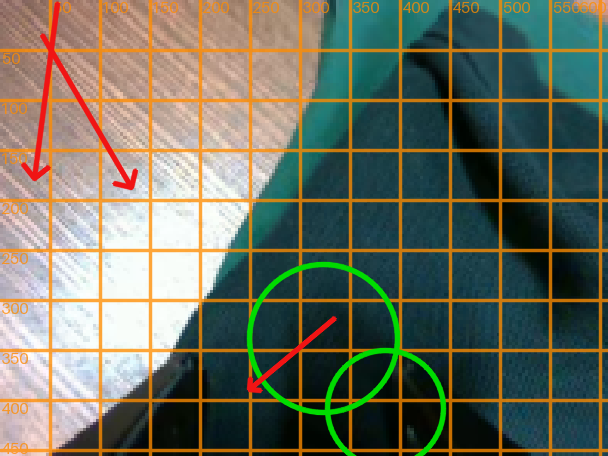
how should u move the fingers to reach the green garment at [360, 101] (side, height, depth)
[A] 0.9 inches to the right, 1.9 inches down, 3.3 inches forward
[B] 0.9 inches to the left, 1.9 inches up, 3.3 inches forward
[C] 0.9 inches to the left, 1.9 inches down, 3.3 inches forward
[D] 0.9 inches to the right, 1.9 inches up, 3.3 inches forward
[D] 0.9 inches to the right, 1.9 inches up, 3.3 inches forward
